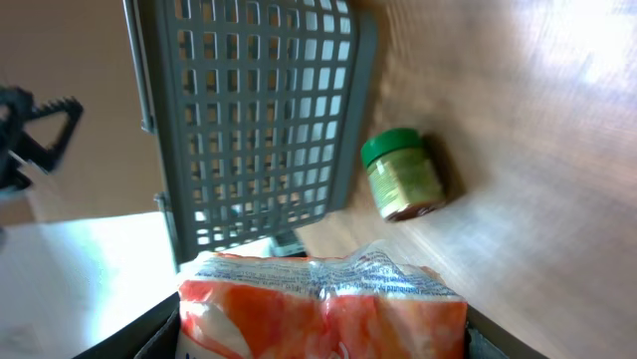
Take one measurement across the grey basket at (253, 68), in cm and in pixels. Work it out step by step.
True size ≈ 27.0 cm
Opposite edges: (149, 132), (363, 100)
Size in pixels = √((363 - 149)² + (132 - 100)²) = 216 px
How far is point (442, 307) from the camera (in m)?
0.068
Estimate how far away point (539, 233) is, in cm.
24.5
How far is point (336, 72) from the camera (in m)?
0.402
